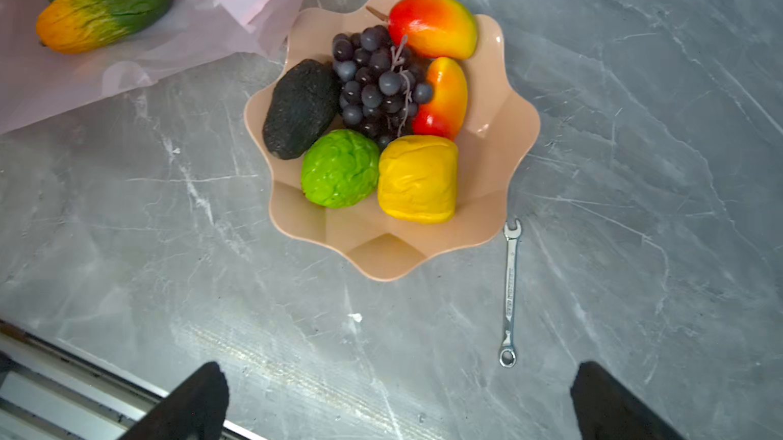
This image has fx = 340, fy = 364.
The lime-green fruit at (x=339, y=175) has a width of 6.4cm.
The real-world width of the yellow fruit at (x=417, y=164) is close to 6.4cm.
The camera is separated from the peach plate at (x=386, y=245) by 30.8cm.
